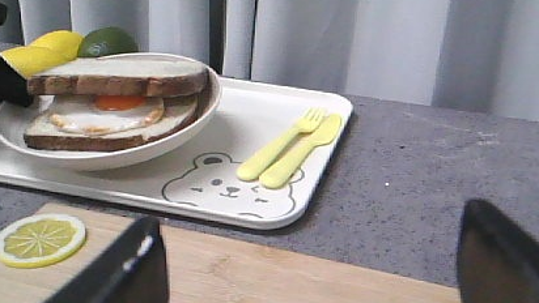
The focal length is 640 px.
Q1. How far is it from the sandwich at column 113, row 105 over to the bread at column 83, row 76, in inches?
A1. 1.5 in

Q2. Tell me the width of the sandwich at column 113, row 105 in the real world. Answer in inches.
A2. 5.2 in

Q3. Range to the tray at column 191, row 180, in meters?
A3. 0.561 m

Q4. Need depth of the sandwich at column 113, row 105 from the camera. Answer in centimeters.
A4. 57.8 cm

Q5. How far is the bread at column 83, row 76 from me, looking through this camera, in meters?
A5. 0.562 m

